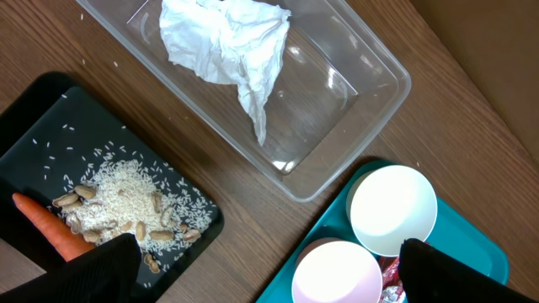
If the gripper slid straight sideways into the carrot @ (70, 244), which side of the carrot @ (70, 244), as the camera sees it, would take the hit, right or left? right
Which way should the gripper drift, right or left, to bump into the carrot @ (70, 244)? left
